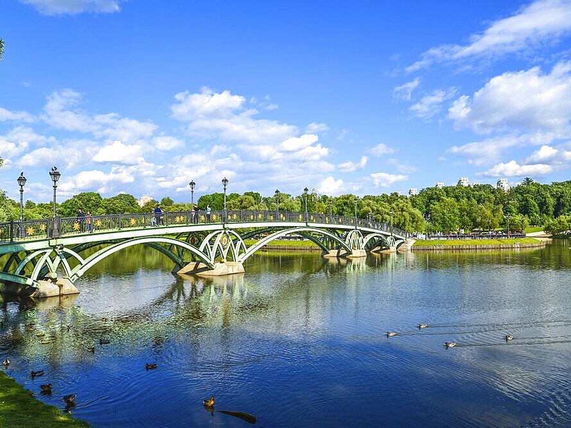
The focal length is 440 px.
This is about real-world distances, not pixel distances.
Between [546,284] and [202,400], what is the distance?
3685 centimetres

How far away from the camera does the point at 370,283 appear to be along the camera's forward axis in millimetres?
43137

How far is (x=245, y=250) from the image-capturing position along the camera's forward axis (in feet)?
167

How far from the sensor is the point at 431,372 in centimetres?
1770

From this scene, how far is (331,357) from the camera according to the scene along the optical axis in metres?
19.8

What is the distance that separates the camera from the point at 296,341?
22.4 meters

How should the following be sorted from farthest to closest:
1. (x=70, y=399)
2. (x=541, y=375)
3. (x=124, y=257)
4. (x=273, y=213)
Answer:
(x=124, y=257) > (x=273, y=213) > (x=541, y=375) > (x=70, y=399)

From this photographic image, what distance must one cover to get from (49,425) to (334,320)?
1777 centimetres

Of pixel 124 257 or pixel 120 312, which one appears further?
pixel 124 257

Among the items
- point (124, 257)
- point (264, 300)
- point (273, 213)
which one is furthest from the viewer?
point (124, 257)

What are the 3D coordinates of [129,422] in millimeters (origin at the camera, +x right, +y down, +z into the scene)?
(-4773, 6364, 13455)

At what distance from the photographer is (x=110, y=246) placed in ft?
117

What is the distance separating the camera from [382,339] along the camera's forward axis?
74.2ft

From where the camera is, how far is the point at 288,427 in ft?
43.7

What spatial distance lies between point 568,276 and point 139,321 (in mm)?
41932

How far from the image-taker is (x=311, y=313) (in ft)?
95.8

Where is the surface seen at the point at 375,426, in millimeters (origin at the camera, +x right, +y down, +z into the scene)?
(2717, 6402, 13386)

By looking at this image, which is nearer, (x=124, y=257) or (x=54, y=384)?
(x=54, y=384)

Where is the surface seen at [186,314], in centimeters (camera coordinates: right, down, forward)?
(-648, 654, 2878)

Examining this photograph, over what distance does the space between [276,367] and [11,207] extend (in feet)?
220

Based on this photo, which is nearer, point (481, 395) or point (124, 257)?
point (481, 395)

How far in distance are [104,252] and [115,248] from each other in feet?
2.72

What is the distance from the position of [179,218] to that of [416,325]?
80.4 ft
